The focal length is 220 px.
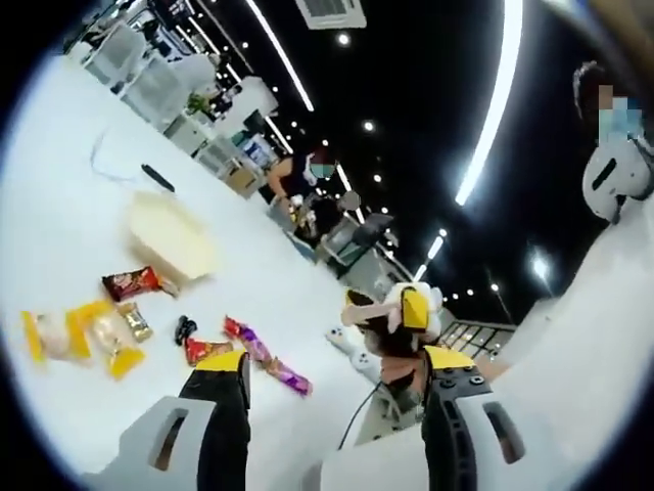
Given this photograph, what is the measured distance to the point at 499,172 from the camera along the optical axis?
199.6 centimetres

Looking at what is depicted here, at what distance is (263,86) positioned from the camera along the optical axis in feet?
13.59

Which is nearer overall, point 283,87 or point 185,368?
point 185,368

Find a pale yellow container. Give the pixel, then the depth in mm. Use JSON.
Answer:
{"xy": [169, 235], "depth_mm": 307}

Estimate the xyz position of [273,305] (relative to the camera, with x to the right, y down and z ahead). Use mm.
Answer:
(-137, 129, 495)

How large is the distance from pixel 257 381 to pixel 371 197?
5503 mm

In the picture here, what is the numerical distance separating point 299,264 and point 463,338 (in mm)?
5055

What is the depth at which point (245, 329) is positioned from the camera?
0.31 meters

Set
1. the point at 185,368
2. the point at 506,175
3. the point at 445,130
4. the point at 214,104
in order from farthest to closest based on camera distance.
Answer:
the point at 214,104, the point at 445,130, the point at 506,175, the point at 185,368

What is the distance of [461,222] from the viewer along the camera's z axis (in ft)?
11.02

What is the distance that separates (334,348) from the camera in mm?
588

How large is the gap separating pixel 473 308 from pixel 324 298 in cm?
531.7

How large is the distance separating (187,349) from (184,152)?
94.0 cm

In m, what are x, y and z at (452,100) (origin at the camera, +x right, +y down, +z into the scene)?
(1.476, -1.826, 1.859)

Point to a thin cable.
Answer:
(92, 159)

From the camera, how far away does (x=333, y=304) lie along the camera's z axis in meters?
1.06

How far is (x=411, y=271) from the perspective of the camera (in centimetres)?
541.1

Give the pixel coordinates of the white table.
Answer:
(61, 225)

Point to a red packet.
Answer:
[133,283]

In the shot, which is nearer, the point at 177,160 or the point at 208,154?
the point at 177,160

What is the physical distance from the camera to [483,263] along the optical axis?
134.83 inches
